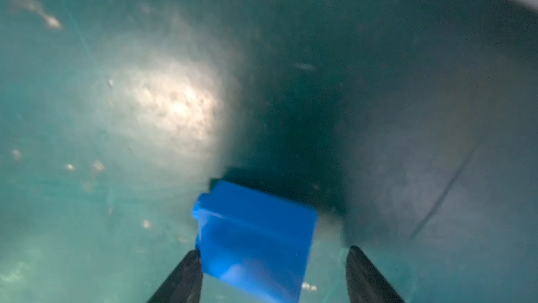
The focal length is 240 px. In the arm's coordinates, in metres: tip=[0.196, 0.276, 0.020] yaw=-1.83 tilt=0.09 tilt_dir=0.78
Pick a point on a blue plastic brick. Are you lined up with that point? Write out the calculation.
Blue plastic brick: at (254, 228)
Spot straight below the gripper: (264, 264)
Offset right in the picture ≈ -0.003 m
Offset up in the picture ≈ 0.024 m
Picture right, in the arm's axes = (cos(yaw), sin(yaw)) = (cos(-1.83), sin(-1.83)) = (-0.256, -0.967)
Picture up, in the arm's axes = (-sin(yaw), cos(yaw)) = (0.967, -0.256)
Move = offset right * picture right + offset up * picture up = -0.003 * (-0.256, -0.967) + 0.024 * (0.967, -0.256) = (0.024, -0.003) m
Target = tip + move = (0.196, 0.276) + (0.024, -0.003) = (0.220, 0.273) m
Distance to move = sqrt(0.024^2 + (-0.003)^2) = 0.024 m
Lined up (within 0.02 m)? 0.024 >= 0.02, so no
